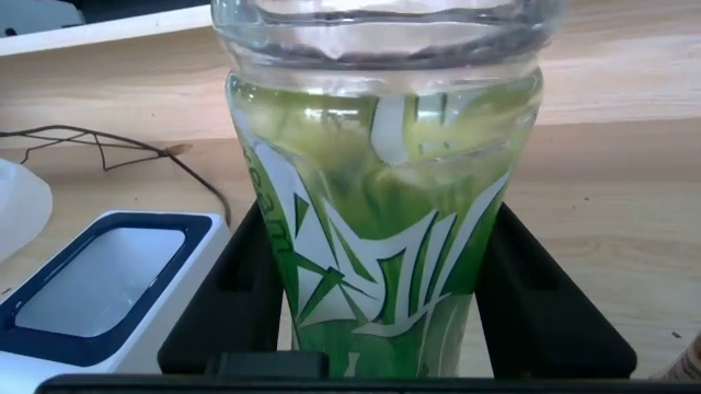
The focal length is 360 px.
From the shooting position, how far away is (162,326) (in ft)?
0.52

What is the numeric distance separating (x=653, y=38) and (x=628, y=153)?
117 mm

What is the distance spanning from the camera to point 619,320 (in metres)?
0.19

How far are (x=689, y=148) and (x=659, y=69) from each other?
0.290 feet

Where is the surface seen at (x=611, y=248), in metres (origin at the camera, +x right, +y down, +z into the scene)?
(0.173, 0.035, 0.233)

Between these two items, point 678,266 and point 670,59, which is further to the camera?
point 670,59

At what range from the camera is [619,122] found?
38.4 cm

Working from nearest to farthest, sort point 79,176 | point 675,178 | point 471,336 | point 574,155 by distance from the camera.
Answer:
point 471,336, point 675,178, point 574,155, point 79,176

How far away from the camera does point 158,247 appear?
189 millimetres

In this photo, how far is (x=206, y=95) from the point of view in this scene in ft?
1.66

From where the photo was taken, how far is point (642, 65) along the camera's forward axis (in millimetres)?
352

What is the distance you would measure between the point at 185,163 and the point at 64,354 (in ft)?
1.17

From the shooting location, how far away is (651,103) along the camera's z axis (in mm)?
368

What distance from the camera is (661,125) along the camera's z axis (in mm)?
363

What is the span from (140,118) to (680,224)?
25.70 inches

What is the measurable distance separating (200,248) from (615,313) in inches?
8.87

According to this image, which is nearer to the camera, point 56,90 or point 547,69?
point 547,69

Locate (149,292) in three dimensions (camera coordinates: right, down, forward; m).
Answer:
(-0.090, 0.044, 0.160)

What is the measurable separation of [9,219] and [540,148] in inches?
19.96

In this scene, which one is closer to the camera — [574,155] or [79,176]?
[574,155]

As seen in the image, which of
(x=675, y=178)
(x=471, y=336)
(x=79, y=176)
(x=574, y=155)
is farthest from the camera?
(x=79, y=176)

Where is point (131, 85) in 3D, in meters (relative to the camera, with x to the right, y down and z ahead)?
(-0.324, -0.164, 0.528)

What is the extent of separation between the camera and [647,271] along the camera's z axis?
0.21m
